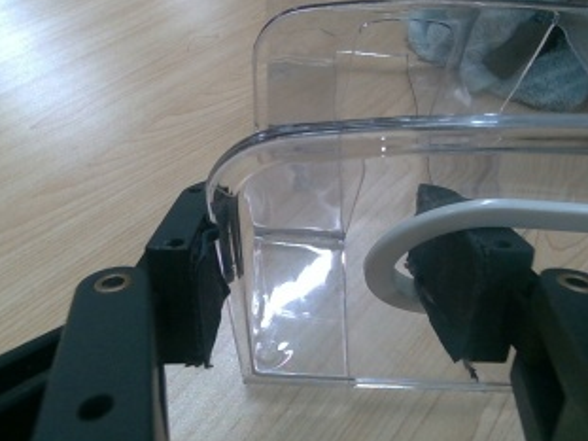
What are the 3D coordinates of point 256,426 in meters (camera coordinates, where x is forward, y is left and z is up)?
(0.168, 0.016, -0.085)

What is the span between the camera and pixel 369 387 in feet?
0.586

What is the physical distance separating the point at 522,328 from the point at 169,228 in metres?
0.073

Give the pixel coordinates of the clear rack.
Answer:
(462,135)

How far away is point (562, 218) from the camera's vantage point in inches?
3.27

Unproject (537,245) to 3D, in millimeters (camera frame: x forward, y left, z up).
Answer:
(223, -134, -13)

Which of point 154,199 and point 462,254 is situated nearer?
point 462,254

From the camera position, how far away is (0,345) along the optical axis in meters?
0.183

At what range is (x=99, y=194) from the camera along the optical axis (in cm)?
23.4

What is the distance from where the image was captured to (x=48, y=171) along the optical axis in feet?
0.795

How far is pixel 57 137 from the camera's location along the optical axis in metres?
0.259

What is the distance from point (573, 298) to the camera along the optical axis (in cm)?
6.9

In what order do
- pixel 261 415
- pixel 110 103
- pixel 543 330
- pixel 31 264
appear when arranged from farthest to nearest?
pixel 110 103 → pixel 31 264 → pixel 261 415 → pixel 543 330

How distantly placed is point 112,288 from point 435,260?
0.071 m

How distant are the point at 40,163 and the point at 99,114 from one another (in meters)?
0.050

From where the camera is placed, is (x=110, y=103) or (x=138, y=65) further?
(x=138, y=65)

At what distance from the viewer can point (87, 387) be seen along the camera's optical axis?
54mm

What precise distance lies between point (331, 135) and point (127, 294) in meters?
0.049
